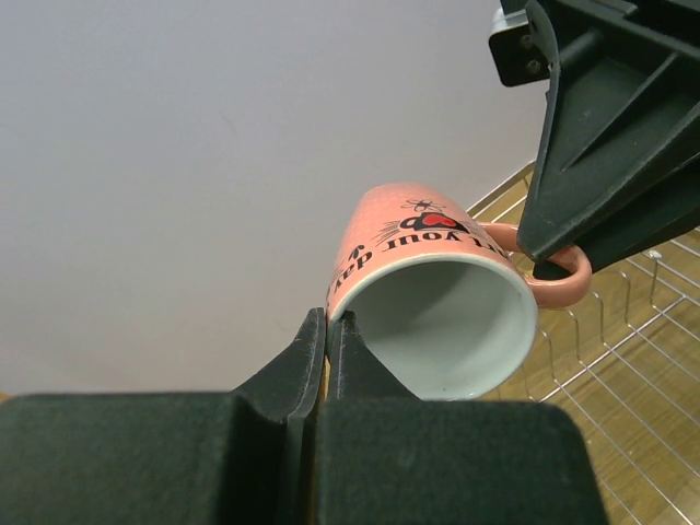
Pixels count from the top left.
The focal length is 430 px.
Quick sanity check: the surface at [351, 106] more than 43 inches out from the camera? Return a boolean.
False
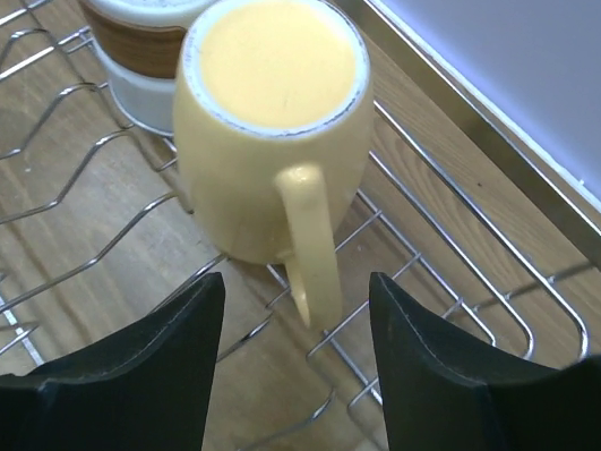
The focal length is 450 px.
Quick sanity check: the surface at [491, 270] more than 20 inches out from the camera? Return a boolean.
False
